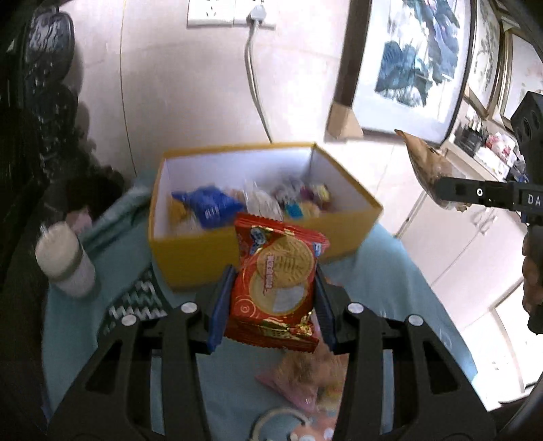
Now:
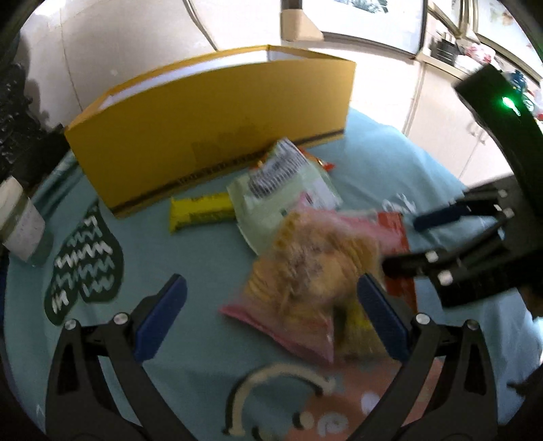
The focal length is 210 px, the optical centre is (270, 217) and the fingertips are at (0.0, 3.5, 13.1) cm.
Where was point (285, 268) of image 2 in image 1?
[301, 366]
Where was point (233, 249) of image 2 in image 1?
[273, 351]
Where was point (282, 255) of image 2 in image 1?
[301, 360]
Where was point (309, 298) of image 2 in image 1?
[307, 382]
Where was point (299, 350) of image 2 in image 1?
[297, 403]
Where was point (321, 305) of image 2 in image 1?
[312, 386]
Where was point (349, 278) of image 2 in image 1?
[332, 376]
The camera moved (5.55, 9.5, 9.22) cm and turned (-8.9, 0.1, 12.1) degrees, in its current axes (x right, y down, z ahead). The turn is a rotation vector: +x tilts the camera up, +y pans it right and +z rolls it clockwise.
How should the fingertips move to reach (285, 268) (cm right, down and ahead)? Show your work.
Match in image 1: (301, 366)
Lens distortion: too large to triangulate
Estimated depth ≈ 12.3 cm
Right of the camera = (x - centre x) × depth / focal length = (285 - 270) × 12.3 / 210 = 0.9 cm
Down from the camera = (y - centre y) × depth / focal length = (268 - 217) × 12.3 / 210 = 3.0 cm
From the fingertips = (right, down, depth) - fingertips = (0.9, 3.0, 12.3) - (0.0, 3.5, 13.1) = (0.9, -0.5, -0.8) cm
If I closed now, would that point be between the fingertips? yes
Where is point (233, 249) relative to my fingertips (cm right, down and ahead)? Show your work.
Match in image 1: (273, 351)
Lens distortion: too large to triangulate
Estimated depth ≈ 16.8 cm
Right of the camera = (x - centre x) × depth / focal length = (233 - 270) × 16.8 / 210 = -3.0 cm
Down from the camera = (y - centre y) × depth / focal length = (249 - 217) × 16.8 / 210 = 2.6 cm
From the fingertips = (right, down, depth) - fingertips = (-3.0, 2.6, 16.8) - (0.0, 3.5, 13.1) = (-3.0, -0.9, 3.7) cm
If I closed now, would that point be between the fingertips? no
